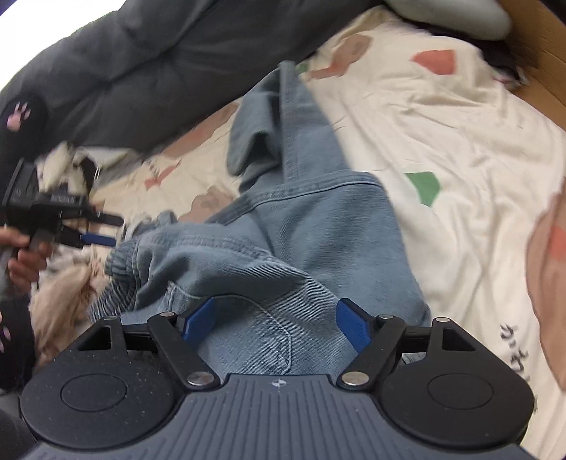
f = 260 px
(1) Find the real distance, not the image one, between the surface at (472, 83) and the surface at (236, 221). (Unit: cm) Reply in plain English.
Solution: Close to 40.1 centimeters.
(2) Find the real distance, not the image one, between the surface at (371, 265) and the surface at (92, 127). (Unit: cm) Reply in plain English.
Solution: Close to 70.3 centimeters.
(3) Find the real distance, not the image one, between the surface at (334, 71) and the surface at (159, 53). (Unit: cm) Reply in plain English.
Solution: Close to 38.4 centimeters.
